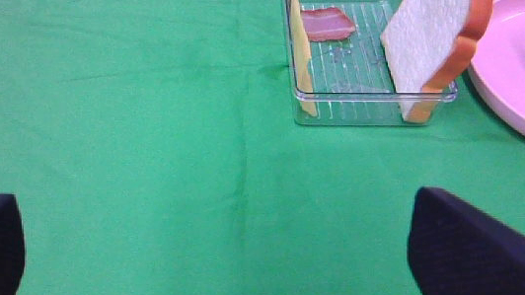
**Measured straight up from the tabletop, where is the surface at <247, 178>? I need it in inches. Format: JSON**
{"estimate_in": 0.0}

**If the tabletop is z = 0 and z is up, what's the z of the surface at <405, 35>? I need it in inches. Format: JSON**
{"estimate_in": 1.7}

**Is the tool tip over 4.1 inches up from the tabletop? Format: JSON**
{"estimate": true}

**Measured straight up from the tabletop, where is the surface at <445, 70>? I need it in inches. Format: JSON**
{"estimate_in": 2.8}

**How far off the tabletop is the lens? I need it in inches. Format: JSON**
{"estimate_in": 14.0}

